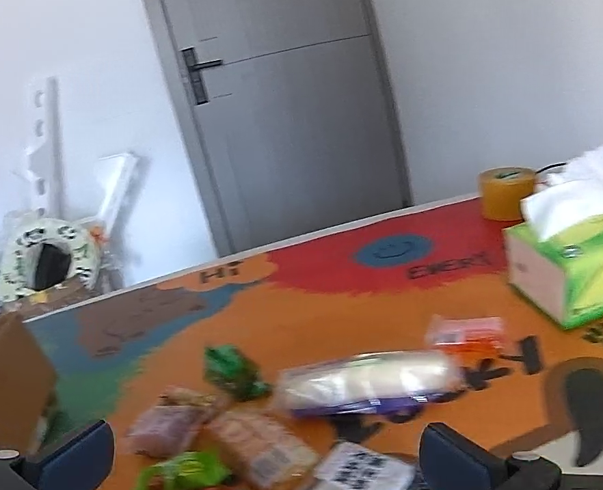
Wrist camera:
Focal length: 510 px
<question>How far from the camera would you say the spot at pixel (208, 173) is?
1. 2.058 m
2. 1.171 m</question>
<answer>1. 2.058 m</answer>
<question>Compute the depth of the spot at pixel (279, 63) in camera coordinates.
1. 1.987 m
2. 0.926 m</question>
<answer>1. 1.987 m</answer>
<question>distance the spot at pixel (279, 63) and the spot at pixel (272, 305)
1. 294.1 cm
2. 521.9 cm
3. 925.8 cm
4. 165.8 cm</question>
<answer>4. 165.8 cm</answer>
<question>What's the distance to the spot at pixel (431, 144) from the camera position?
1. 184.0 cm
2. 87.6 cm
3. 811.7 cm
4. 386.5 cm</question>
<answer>1. 184.0 cm</answer>
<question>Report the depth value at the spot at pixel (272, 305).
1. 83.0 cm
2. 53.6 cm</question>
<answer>2. 53.6 cm</answer>
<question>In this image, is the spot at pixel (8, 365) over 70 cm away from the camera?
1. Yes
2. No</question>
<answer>2. No</answer>
